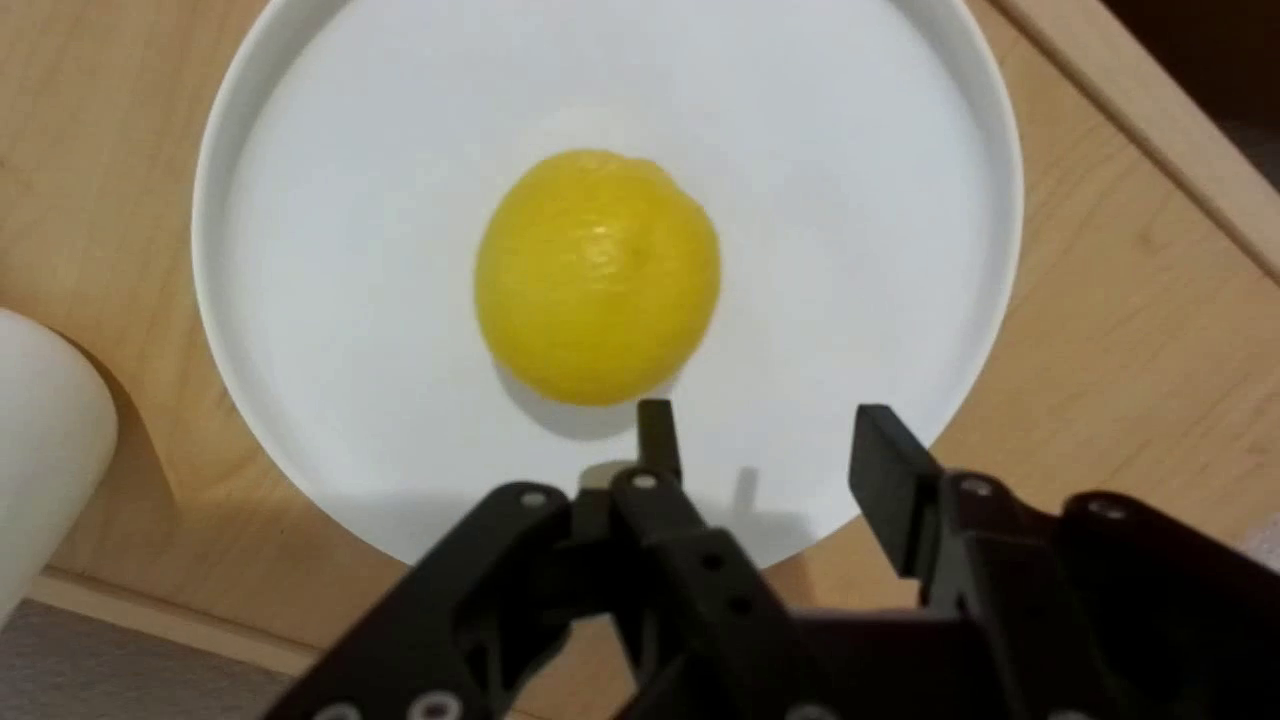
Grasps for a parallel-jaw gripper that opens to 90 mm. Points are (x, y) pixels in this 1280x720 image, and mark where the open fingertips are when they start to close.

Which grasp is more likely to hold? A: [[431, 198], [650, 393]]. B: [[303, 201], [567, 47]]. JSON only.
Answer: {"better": "A", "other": "misses"}

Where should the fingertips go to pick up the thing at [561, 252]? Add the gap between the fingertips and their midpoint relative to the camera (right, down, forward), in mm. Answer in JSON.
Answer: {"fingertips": [[437, 265], [747, 268]], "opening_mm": 89, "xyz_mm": [-14, -28, 211]}

